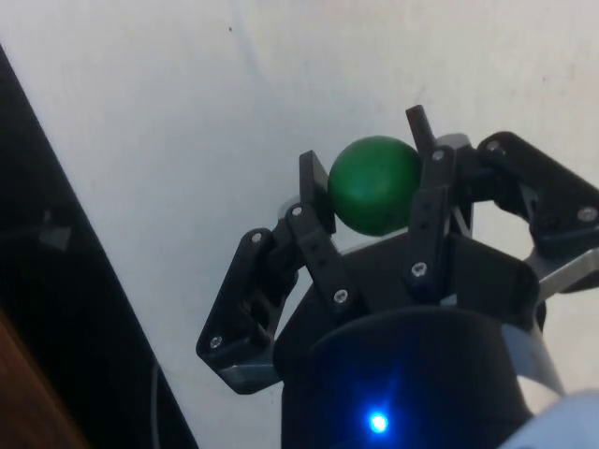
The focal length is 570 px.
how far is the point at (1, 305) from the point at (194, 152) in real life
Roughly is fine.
372 mm
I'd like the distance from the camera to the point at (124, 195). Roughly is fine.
497 mm
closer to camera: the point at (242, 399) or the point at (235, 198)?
The point at (235, 198)
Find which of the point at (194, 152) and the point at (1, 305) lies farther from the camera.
The point at (1, 305)
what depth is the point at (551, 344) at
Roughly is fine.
527 mm
